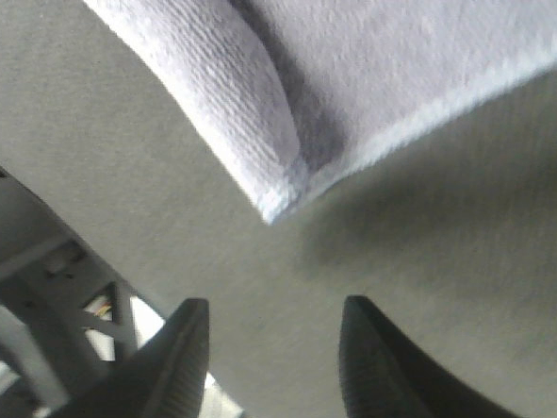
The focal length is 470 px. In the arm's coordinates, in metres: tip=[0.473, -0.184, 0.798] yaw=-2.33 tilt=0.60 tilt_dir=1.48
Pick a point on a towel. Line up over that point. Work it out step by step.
Towel: pixel (302, 91)
Where the gripper would land: (338, 227)
Offset right in the picture ≈ -0.017 m
Offset up in the picture ≈ 0.041 m
Picture right, in the arm's axes = (cos(yaw), sin(yaw)) = (cos(-2.33), sin(-2.33)) = (-0.688, -0.725)
Picture up, in the arm's axes = (-sin(yaw), cos(yaw)) = (0.725, -0.688)
Move = offset right · picture right + offset up · picture up = -0.017 · (-0.688, -0.725) + 0.041 · (0.725, -0.688) = (0.041, -0.016) m
New position = tip + move = (0.473, -0.184) + (0.041, -0.016) = (0.514, -0.200) m
Distance to move = √(0.041² + (-0.016)²) = 0.044 m
Lined up before moving (within 0.02 m)? 0.044 ≥ 0.02, so no
